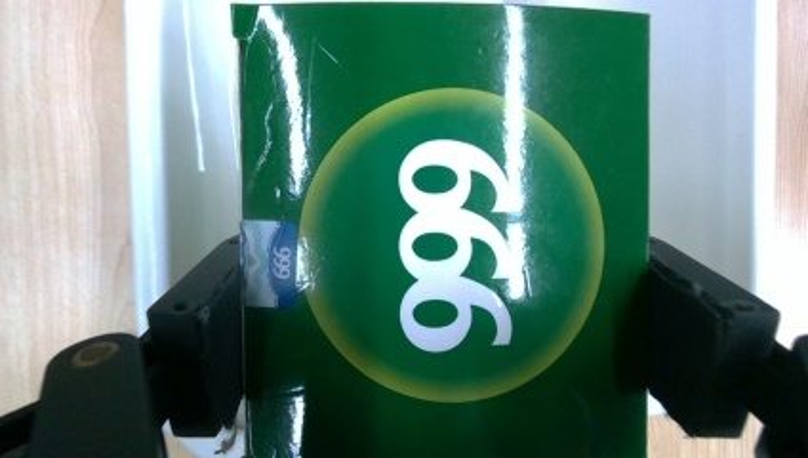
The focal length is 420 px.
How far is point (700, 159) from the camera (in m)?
0.27
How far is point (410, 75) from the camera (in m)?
0.07
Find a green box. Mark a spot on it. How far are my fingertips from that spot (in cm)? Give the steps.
Where the fingertips would meet: pixel (436, 253), depth ≈ 11.2 cm
Green box: pixel (444, 119), depth ≈ 7.6 cm
Ahead = object depth - fingertip depth = 7.6 - 11.2 = -3.6 cm
Right of the fingertips ≈ -0.1 cm
Down from the fingertips ≈ -2.7 cm
Total distance = √(ahead² + right² + down²) = √((-3.6)² + (-0.1)² + (-2.7)²) = 4.5 cm
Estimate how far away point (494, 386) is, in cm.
7.8
